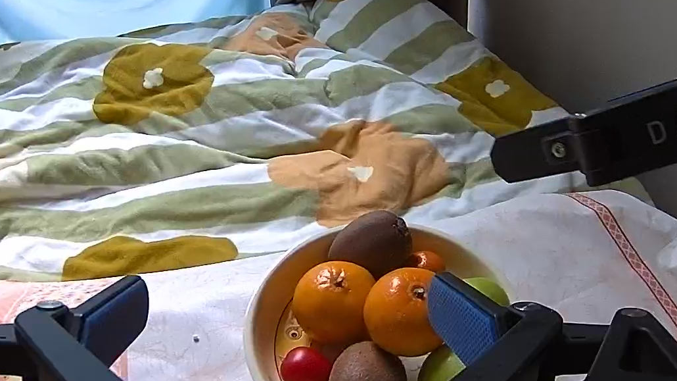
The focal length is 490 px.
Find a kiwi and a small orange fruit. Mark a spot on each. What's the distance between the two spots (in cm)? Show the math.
Kiwi: at (377, 240), depth ≈ 35.7 cm
Small orange fruit: at (395, 305), depth ≈ 28.7 cm
Offset in the image plane ≈ 3.1 cm
Depth offset = 35.7 - 28.7 = 7.0 cm
Distance = √(offset in the image plane² + depth offset²) = √(3.1² + 7.0²) = 7.7 cm
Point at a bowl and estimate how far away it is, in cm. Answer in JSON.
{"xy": [271, 329], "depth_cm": 35.0}
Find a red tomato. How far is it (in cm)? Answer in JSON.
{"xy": [303, 368], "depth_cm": 30.7}
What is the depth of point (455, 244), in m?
0.378
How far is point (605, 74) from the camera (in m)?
0.930
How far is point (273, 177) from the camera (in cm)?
76.5
